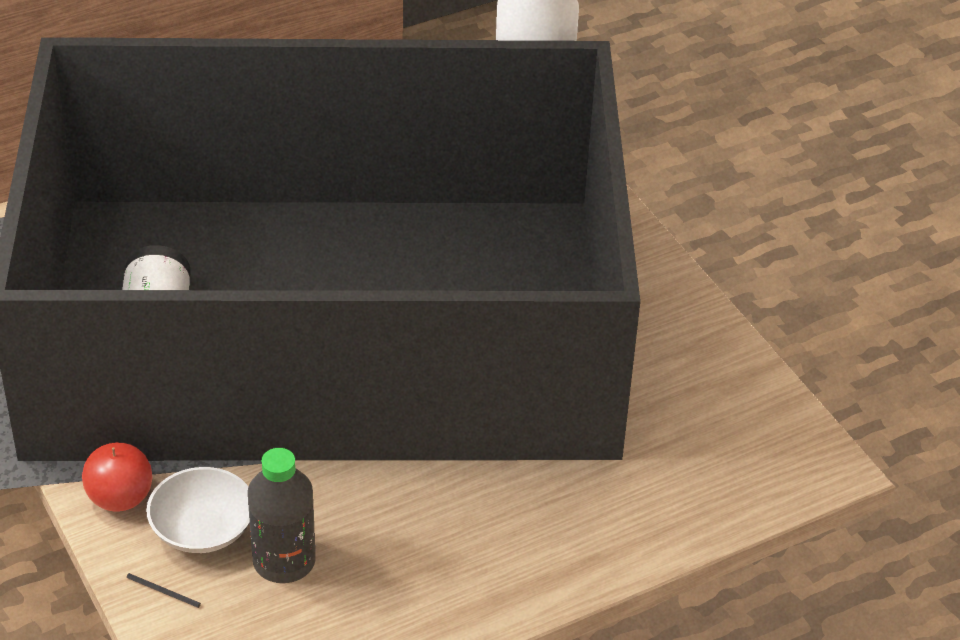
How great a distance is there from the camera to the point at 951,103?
3570 millimetres

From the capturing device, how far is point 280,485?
188.1 cm

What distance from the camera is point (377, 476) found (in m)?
2.055

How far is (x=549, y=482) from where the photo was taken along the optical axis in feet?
6.743

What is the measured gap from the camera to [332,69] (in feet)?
7.252

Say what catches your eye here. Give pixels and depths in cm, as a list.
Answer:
- bottle (281, 519): 189.1 cm

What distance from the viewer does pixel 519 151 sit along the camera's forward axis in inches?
90.41

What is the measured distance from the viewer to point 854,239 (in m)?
3.312

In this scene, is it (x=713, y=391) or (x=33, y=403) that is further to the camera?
(x=713, y=391)

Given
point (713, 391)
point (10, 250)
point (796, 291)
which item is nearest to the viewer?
point (10, 250)

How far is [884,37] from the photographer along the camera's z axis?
370.1 cm

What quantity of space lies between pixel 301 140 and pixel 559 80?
291 millimetres

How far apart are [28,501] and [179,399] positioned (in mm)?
952

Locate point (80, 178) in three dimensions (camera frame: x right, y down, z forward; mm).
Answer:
(-443, -157, 2306)

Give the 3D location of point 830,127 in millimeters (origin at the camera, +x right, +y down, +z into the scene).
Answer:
(592, -325, 3514)

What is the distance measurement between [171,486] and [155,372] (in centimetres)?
11.6

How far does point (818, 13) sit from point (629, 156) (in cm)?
55.0
